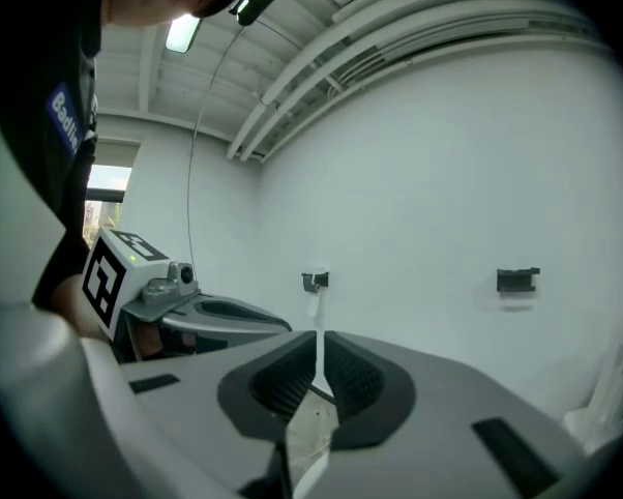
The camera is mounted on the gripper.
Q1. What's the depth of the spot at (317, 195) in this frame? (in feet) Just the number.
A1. 4.2

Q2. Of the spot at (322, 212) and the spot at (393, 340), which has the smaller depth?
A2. spot at (393, 340)

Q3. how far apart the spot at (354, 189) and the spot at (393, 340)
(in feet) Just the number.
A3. 3.2

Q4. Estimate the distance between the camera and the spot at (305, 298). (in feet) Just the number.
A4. 4.2

